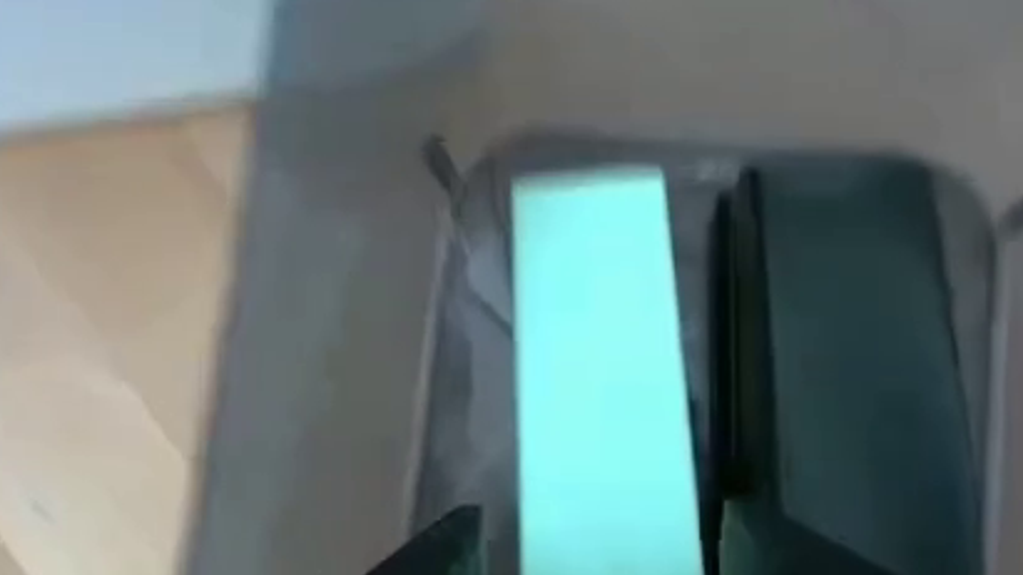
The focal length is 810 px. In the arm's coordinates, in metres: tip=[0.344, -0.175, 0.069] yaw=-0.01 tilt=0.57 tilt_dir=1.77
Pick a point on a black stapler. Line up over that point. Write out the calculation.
Black stapler: pixel (857, 367)
Going straight down, the gripper lands at: (604, 534)
Offset right in the picture ≈ 0.039 m
Offset up in the picture ≈ 0.025 m
Picture right, in the arm's axes = (cos(yaw), sin(yaw)) = (cos(-0.01), sin(-0.01)) = (1.000, -0.010)
Picture up, in the arm's axes = (-sin(yaw), cos(yaw)) = (0.010, 1.000)
Move = offset right × picture right + offset up × picture up = 0.039 × (1.000, -0.010) + 0.025 × (0.010, 1.000) = (0.039, 0.025) m
Target = tip + move = (0.344, -0.175) + (0.039, 0.025) = (0.383, -0.150) m
Length of the move = √(0.039² + 0.025²) = 0.046 m
Lined up to begin with (within 0.02 m)? 0.046 ≥ 0.02, so no
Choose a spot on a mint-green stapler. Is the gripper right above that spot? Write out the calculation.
Mint-green stapler: pixel (591, 491)
Going straight down, the gripper lands at: (604, 534)
Offset right in the picture ≈ -0.002 m
Offset up in the picture ≈ 0.007 m
Picture right, in the arm's axes = (cos(yaw), sin(yaw)) = (cos(-0.01), sin(-0.01)) = (1.000, -0.010)
Picture up, in the arm's axes = (-sin(yaw), cos(yaw)) = (0.010, 1.000)
Move = offset right × picture right + offset up × picture up = -0.002 × (1.000, -0.010) + 0.007 × (0.010, 1.000) = (-0.002, 0.007) m
Target = tip + move = (0.344, -0.175) + (-0.002, 0.007) = (0.342, -0.168) m
Length of the move = √((-0.002)² + 0.007²) = 0.007 m
Lined up (within 0.02 m)? 0.007 < 0.02, so yes
